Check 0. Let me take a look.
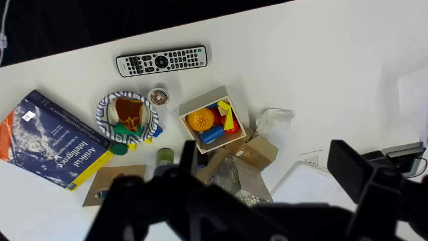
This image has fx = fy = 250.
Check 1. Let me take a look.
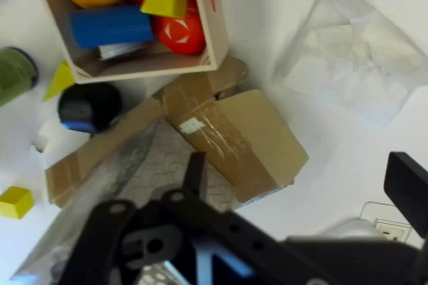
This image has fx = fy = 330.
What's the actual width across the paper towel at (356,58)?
roughly 3.3 inches
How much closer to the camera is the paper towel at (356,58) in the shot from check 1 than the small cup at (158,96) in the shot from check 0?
11.1 inches
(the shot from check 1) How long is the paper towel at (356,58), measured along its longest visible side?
roughly 4.8 inches
